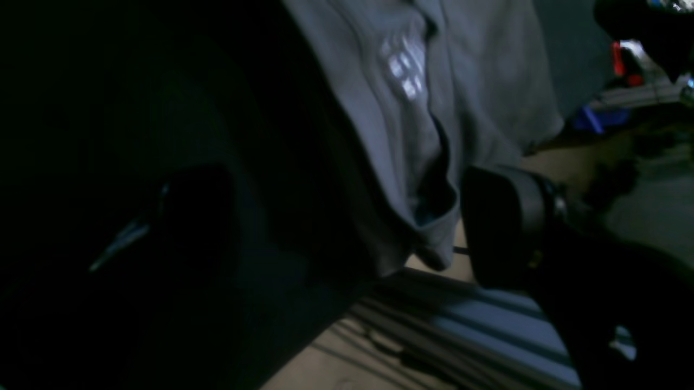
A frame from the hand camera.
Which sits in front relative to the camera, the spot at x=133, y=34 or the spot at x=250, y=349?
The spot at x=133, y=34.

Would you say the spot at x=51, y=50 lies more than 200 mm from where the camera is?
No.

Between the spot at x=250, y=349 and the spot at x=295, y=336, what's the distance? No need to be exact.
22 mm.

